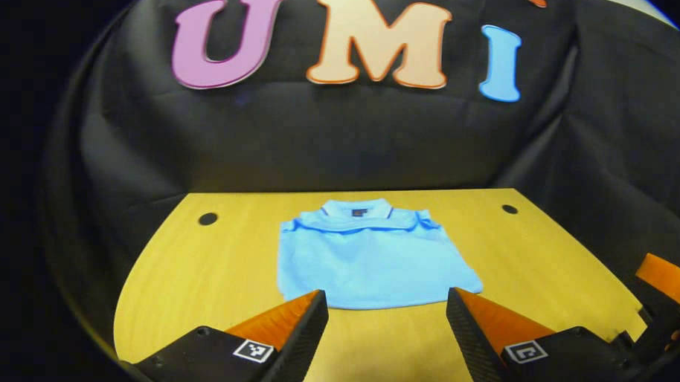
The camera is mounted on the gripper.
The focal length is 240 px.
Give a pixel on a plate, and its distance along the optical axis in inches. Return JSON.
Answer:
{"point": null, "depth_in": null}
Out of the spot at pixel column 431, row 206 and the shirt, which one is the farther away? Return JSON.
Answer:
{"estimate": "spot at pixel column 431, row 206"}
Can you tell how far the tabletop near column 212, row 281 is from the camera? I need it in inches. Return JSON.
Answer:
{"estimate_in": 13.8}
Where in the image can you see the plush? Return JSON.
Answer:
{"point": null}
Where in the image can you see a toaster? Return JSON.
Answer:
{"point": null}
